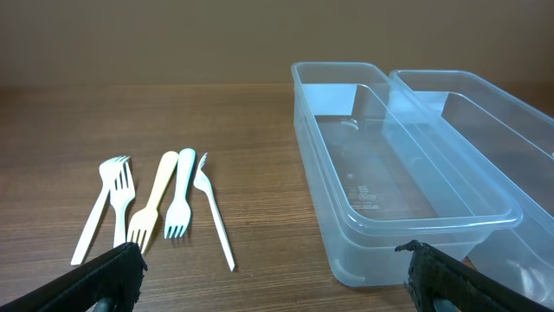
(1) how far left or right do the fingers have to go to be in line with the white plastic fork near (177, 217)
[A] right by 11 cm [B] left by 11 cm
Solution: B
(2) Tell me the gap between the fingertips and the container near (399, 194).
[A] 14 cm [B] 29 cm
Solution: B
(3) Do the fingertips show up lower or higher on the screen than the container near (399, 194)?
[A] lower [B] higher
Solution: A
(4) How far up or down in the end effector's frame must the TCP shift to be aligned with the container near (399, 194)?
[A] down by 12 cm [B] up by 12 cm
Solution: A
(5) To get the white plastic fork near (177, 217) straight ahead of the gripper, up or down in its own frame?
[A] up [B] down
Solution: B
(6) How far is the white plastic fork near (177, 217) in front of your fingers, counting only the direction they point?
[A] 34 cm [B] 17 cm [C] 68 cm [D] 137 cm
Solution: B
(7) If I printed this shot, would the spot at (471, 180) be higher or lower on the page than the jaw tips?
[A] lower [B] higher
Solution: B
